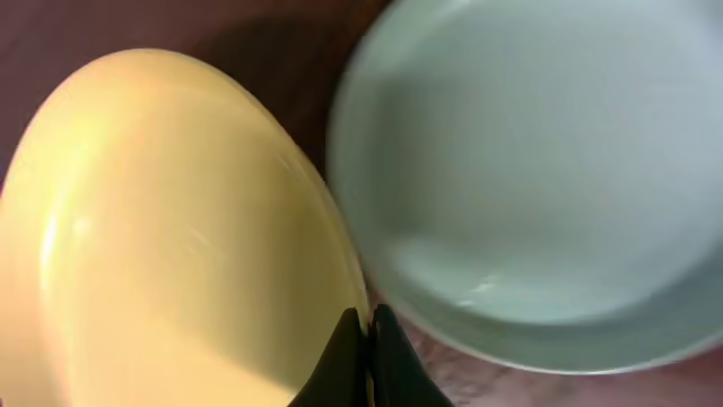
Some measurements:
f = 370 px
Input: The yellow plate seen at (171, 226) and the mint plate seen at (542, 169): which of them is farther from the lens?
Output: The mint plate
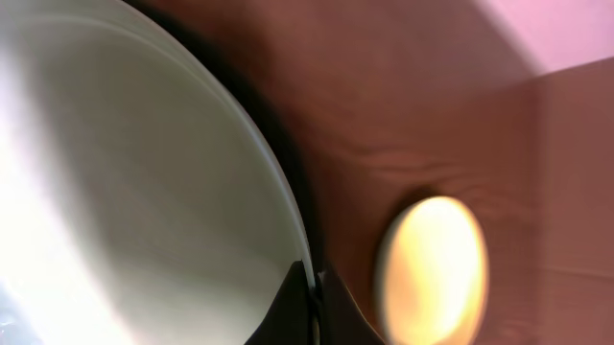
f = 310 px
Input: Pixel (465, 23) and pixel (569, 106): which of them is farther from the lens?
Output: Pixel (569, 106)
